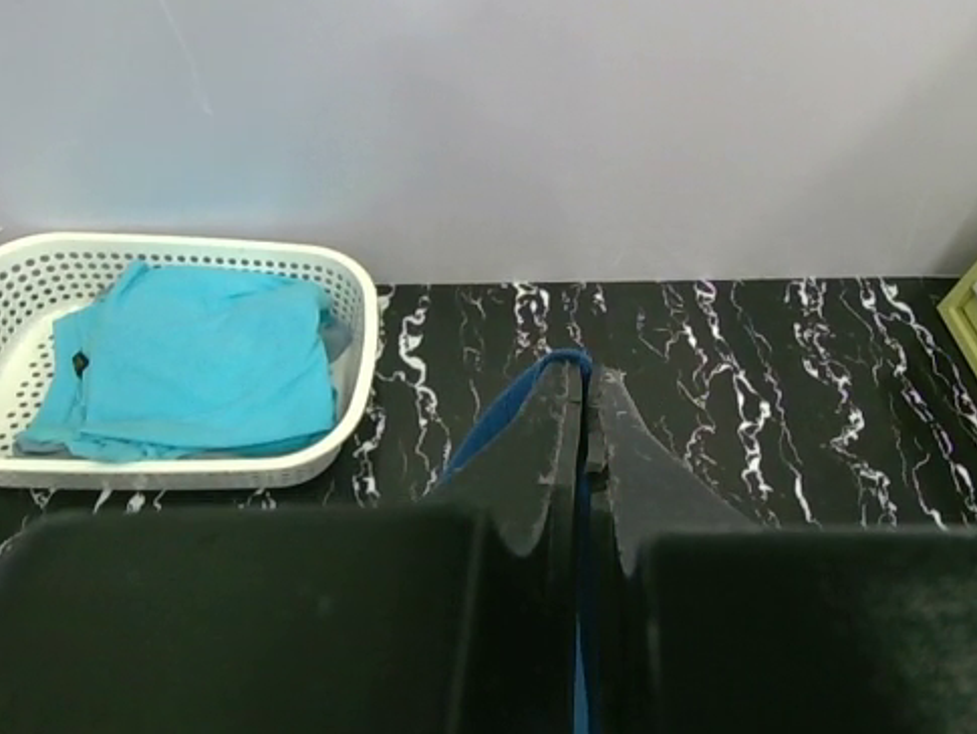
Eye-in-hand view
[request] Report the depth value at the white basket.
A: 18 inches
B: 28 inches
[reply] B
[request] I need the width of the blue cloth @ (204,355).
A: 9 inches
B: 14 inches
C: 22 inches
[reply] A
